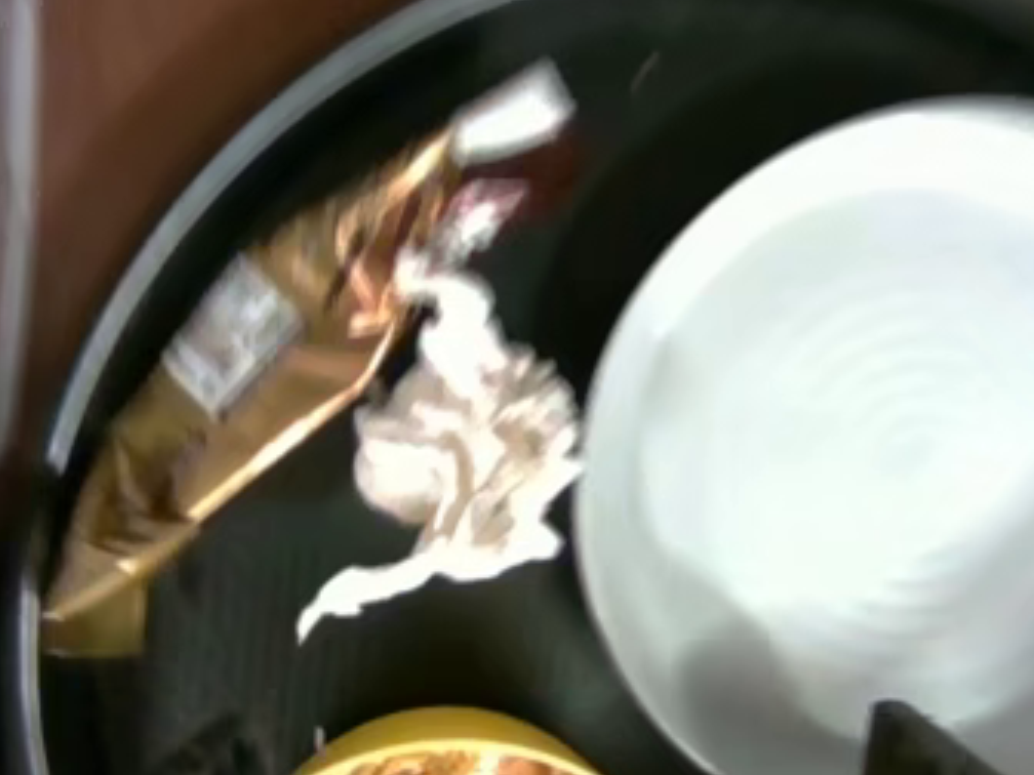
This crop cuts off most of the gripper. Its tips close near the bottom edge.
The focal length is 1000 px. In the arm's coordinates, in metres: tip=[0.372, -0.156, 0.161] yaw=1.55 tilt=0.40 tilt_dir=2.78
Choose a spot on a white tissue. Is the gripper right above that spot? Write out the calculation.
White tissue: pixel (466, 453)
Spot straight below the gripper: (488, 510)
Error right in the image ≈ -0.005 m
Error up in the image ≈ 0.013 m
Image right, in the arm's axes = (cos(yaw), sin(yaw)) = (cos(1.55), sin(1.55)) = (0.021, 1.000)
Image up, in the arm's axes = (-sin(yaw), cos(yaw)) = (-1.000, 0.021)
Move = error right × image right + error up × image up = -0.005 × (0.021, 1.000) + 0.013 × (-1.000, 0.021) = (-0.013, -0.005) m
New position = tip + move = (0.372, -0.156) + (-0.013, -0.005) = (0.359, -0.161) m
Distance to move = √((-0.013)² + (-0.005)²) = 0.014 m
Lined up (within 0.02 m)? 0.014 < 0.02, so yes
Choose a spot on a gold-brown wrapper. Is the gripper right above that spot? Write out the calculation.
Gold-brown wrapper: pixel (260, 382)
Spot straight below the gripper: (488, 510)
Error right in the image ≈ -0.051 m
Error up in the image ≈ 0.028 m
Image right, in the arm's axes = (cos(yaw), sin(yaw)) = (cos(1.55), sin(1.55)) = (0.021, 1.000)
Image up, in the arm's axes = (-sin(yaw), cos(yaw)) = (-1.000, 0.021)
Move = error right × image right + error up × image up = -0.051 × (0.021, 1.000) + 0.028 × (-1.000, 0.021) = (-0.029, -0.050) m
New position = tip + move = (0.372, -0.156) + (-0.029, -0.050) = (0.343, -0.206) m
Distance to move = √((-0.029)² + (-0.050)²) = 0.058 m
Lined up (within 0.02 m)? 0.058 ≥ 0.02, so no
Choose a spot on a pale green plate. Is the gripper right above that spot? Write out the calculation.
Pale green plate: pixel (943, 453)
Spot straight below the gripper: (488, 510)
Error right in the image ≈ 0.123 m
Error up in the image ≈ 0.009 m
Image right, in the arm's axes = (cos(yaw), sin(yaw)) = (cos(1.55), sin(1.55)) = (0.021, 1.000)
Image up, in the arm's axes = (-sin(yaw), cos(yaw)) = (-1.000, 0.021)
Move = error right × image right + error up × image up = 0.123 × (0.021, 1.000) + 0.009 × (-1.000, 0.021) = (-0.006, 0.123) m
New position = tip + move = (0.372, -0.156) + (-0.006, 0.123) = (0.366, -0.033) m
Distance to move = √((-0.006)² + 0.123²) = 0.123 m
Lined up (within 0.02 m)? 0.123 ≥ 0.02, so no
